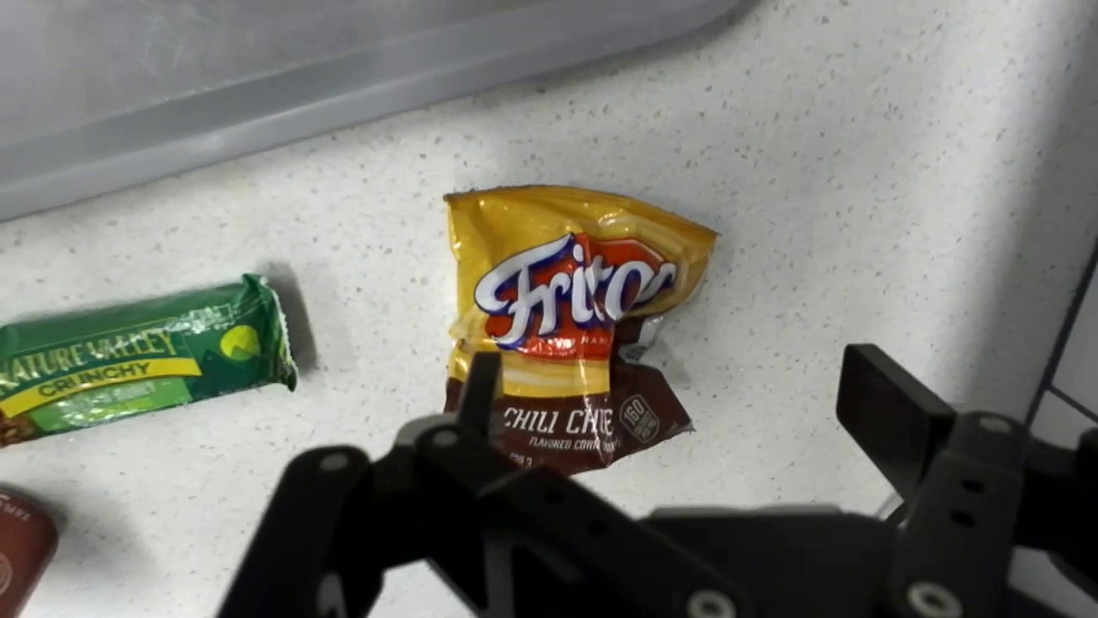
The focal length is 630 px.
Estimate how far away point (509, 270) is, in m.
0.245
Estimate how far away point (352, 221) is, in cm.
24.4
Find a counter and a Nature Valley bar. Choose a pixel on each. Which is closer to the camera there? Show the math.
Counter: at (816, 215), depth ≈ 28.9 cm
Nature Valley bar: at (146, 356), depth ≈ 22.9 cm
Compare the depths: 22.9 < 28.9
Closer: Nature Valley bar
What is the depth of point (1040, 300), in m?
0.348
